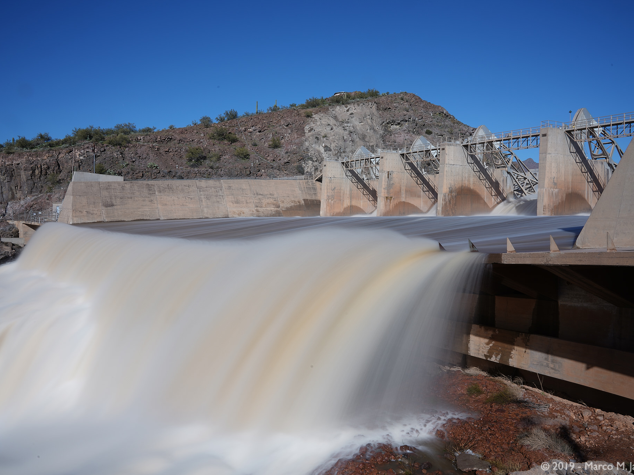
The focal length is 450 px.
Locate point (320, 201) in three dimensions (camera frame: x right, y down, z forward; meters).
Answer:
(0.27, -2.68, 33.38)

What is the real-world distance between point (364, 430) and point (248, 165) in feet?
135

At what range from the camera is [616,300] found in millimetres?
5331

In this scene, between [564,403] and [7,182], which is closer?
[564,403]

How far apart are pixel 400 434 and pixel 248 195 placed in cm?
2610

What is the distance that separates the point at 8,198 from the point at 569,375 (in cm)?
4288

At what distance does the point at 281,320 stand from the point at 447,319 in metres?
2.69

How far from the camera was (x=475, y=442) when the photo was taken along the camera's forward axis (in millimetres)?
4920

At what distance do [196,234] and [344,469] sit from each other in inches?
460

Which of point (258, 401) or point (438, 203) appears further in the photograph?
point (438, 203)

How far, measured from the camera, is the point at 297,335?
5.33 m

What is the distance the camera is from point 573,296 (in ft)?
19.7

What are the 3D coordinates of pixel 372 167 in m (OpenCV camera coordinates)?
(4.01, -5.12, 33.00)

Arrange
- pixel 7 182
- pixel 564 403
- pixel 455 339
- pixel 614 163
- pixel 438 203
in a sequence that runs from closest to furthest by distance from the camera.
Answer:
1. pixel 564 403
2. pixel 455 339
3. pixel 614 163
4. pixel 438 203
5. pixel 7 182

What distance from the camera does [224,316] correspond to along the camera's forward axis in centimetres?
601

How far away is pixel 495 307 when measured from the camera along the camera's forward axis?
6997mm

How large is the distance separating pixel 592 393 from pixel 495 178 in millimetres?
22525

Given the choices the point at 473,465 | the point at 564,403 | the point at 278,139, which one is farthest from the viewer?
the point at 278,139

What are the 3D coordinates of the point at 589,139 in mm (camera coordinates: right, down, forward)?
(12222, -4389, 20514)

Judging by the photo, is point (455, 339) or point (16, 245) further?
point (16, 245)

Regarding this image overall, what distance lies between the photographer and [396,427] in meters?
5.17

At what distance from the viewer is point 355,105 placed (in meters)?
54.7

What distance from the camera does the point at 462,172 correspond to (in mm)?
25483
